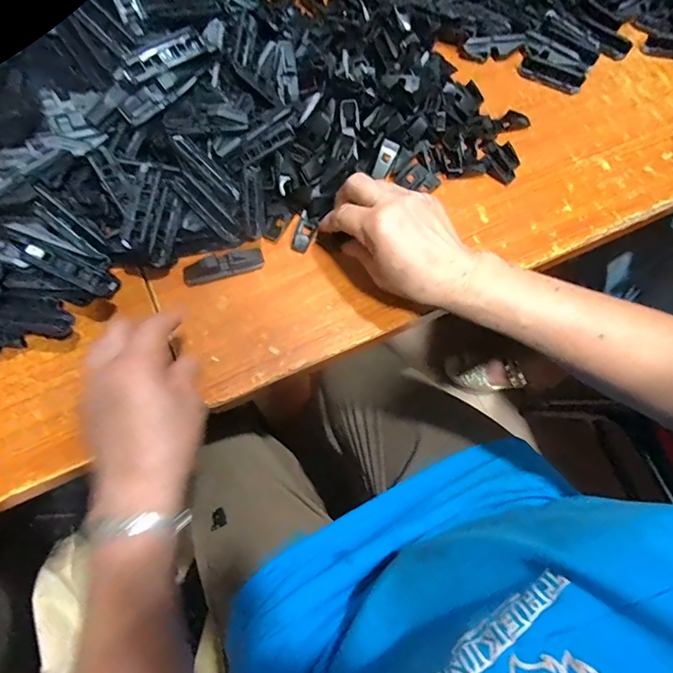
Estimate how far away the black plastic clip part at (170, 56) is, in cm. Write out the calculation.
Edge pixels: (120, 73), (201, 37)
Physical size: about 7.6 cm
Apparent size = sqrt((201 - 120)^2 + (73 - 37)^2) = 89 px
Focal length: about 440 px
Depth = focal length * physical size / apparent size = 440 * 7.6 / 89 = 37.6 cm
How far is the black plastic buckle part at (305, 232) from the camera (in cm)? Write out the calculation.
Edge pixels: (306, 211), (291, 249)
Physical size: about 4.0 cm
Apparent size = sqrt((306 - 291)^2 + (249 - 211)^2) = 41 px
Depth = focal length * physical size / apparent size = 440 * 4.0 / 41 = 42.9 cm
